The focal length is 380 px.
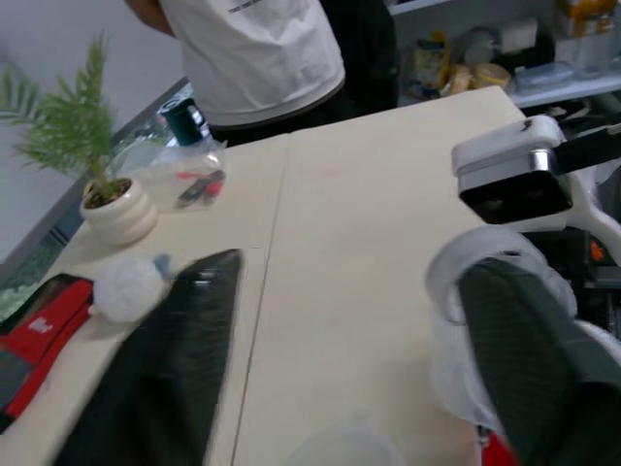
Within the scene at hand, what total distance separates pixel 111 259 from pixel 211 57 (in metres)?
0.516

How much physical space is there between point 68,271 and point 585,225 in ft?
2.100

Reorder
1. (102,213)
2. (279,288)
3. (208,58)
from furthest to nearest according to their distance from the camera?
(208,58) → (102,213) → (279,288)

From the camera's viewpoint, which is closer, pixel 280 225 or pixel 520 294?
pixel 520 294

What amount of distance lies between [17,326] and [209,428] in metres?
0.542

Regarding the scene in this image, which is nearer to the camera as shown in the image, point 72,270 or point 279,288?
point 279,288

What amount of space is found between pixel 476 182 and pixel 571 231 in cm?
5.3

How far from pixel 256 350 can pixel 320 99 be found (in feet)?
2.222

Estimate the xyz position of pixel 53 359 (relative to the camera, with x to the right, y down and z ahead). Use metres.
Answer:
(-0.301, 0.144, 0.444)

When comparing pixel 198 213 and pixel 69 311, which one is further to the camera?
pixel 198 213

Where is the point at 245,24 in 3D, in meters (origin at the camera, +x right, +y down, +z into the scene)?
(-0.137, -0.445, 0.798)

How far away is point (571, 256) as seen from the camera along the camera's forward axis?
17.6cm

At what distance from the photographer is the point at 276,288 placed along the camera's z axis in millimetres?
439

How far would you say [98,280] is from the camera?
44.0cm

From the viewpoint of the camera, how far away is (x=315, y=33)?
860mm

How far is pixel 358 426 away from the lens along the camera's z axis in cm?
29.9

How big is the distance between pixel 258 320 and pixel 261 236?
14.4 centimetres

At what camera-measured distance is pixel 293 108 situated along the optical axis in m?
0.882

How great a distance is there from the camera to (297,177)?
0.616m

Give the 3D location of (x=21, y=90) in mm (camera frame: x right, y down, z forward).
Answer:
(-370, -187, 484)

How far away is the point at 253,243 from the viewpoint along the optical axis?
516 millimetres

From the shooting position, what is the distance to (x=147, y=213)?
59.3 cm

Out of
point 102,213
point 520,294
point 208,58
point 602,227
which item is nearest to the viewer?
point 520,294
